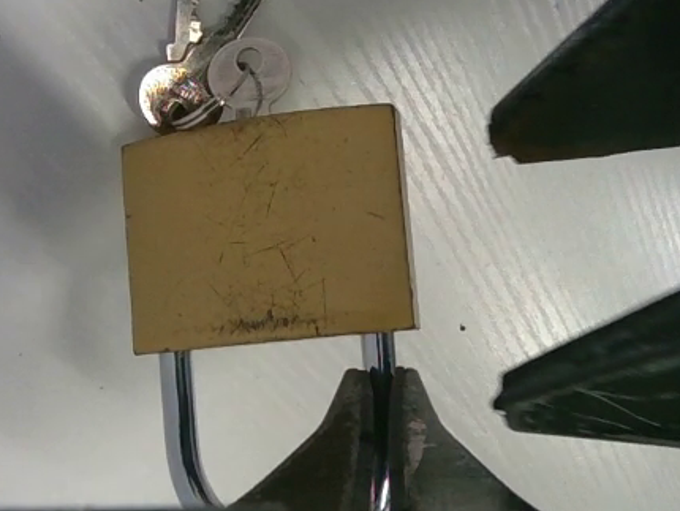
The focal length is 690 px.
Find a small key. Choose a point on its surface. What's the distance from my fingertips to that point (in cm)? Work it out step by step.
Where the fingertips would meet: pixel (384, 376), depth ≈ 14.9 cm
Small key: pixel (250, 73), depth ≈ 17.0 cm
Forward = object depth − fingertip depth = 17.0 − 14.9 = 2.1 cm
Right of the fingertips ≈ -3.3 cm
Down from the fingertips ≈ -7.2 cm
Total distance = √(forward² + right² + down²) = √(2.1² + (-3.3)² + (-7.2)²) = 8.2 cm
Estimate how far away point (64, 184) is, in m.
0.17
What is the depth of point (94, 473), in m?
0.21
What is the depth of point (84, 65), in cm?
15.5
